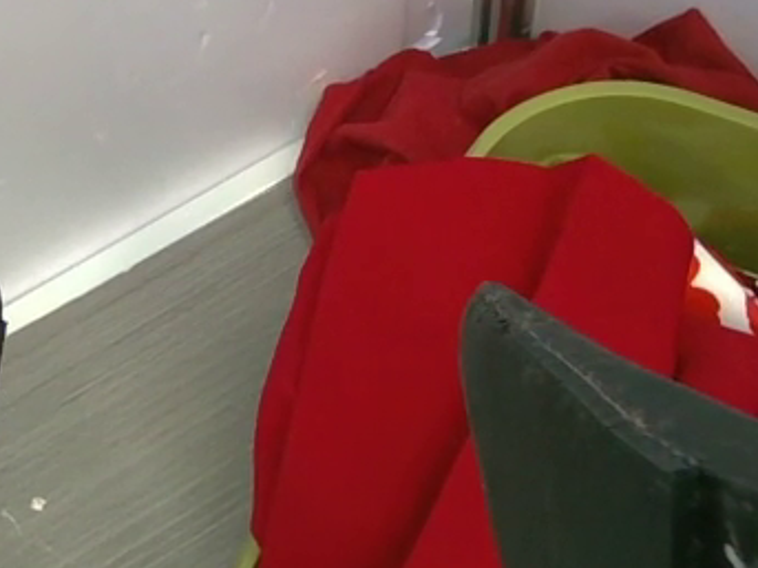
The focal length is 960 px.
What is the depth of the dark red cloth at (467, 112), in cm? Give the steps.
Physical span ≈ 24.4 cm
Edge pixels: (300, 159), (722, 42)
Span in pixels = √((722 − 300)² + (159 − 42)²) = 438 px
Distance from the camera = focal length × physical span ÷ span in pixels = 960 × 24.4 ÷ 438 = 53.5 cm
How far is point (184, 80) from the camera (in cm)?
55.3
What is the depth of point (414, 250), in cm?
38.0
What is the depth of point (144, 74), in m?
0.531
